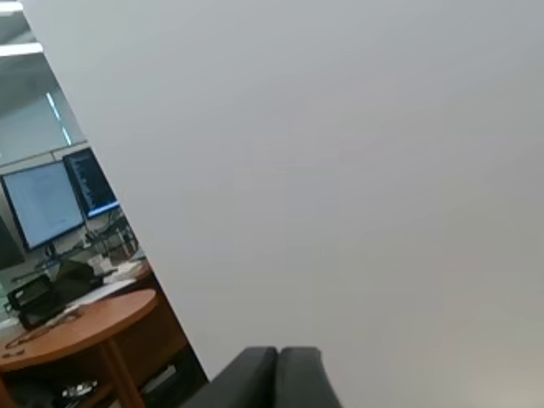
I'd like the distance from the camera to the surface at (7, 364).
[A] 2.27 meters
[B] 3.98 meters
[A]
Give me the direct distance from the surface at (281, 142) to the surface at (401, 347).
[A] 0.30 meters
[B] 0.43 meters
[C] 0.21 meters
[C]
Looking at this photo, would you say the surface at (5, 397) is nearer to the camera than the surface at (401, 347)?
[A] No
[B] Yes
[A]
